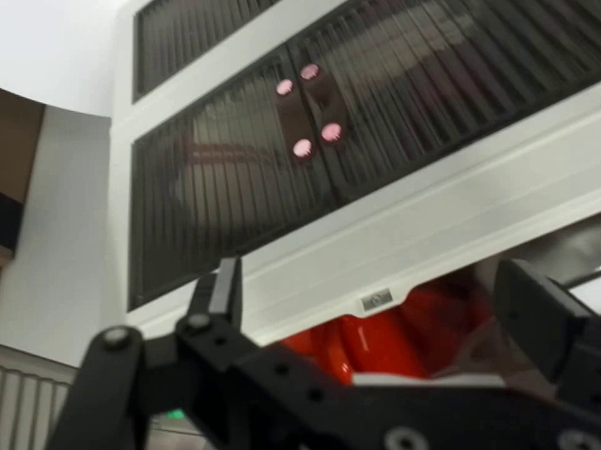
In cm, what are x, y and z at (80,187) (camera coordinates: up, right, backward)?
(9.6, -55.8, -114.5)

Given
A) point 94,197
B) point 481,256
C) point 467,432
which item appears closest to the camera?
point 467,432

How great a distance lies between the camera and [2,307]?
105.3 centimetres

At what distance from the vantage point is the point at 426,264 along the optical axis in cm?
27.3

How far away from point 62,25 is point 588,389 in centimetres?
79.5

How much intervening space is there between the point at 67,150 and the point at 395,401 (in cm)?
136.6

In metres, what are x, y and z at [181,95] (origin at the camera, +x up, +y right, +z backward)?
(0.139, -0.127, -0.488)

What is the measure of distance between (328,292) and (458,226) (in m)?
0.088

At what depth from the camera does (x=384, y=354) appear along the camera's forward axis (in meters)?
0.330

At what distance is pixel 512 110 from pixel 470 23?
91 millimetres

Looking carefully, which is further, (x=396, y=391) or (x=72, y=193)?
(x=72, y=193)

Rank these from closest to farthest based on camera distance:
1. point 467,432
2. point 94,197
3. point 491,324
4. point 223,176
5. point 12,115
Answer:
1. point 467,432
2. point 491,324
3. point 223,176
4. point 94,197
5. point 12,115

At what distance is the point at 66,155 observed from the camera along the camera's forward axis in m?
1.243

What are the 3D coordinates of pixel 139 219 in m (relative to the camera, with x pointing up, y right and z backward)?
(0.006, -0.151, -0.425)

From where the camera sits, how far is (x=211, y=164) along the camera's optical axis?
410 mm

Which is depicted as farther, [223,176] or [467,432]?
[223,176]

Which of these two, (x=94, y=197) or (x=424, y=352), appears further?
(x=94, y=197)

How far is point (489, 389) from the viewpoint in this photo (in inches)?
3.82

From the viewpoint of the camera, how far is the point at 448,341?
0.336 m

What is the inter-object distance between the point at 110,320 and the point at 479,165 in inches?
12.38

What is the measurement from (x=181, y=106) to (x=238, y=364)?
43.2cm

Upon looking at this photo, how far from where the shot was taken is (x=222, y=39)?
0.499 metres

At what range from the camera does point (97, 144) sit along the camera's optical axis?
1.191m
